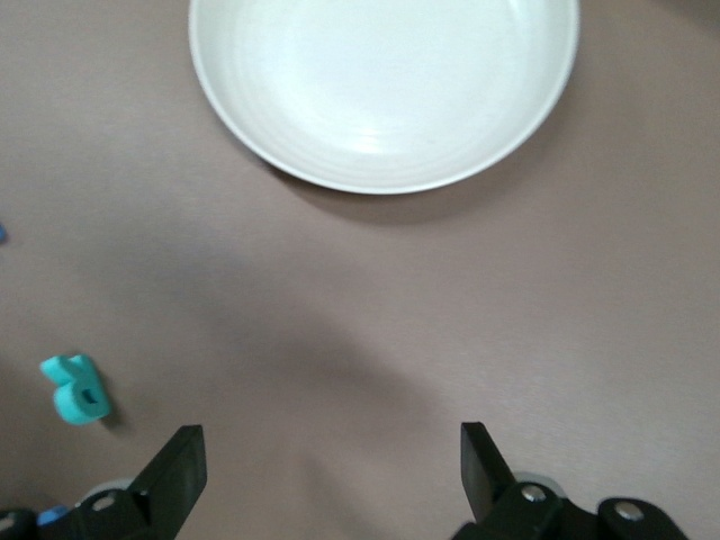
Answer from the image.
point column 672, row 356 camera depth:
21.6 cm.
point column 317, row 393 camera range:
21.8 cm.
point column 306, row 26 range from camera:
24.4 cm.
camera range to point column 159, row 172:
23.8 cm.
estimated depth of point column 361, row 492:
21.1 cm.
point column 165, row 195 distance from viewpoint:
23.6 cm.
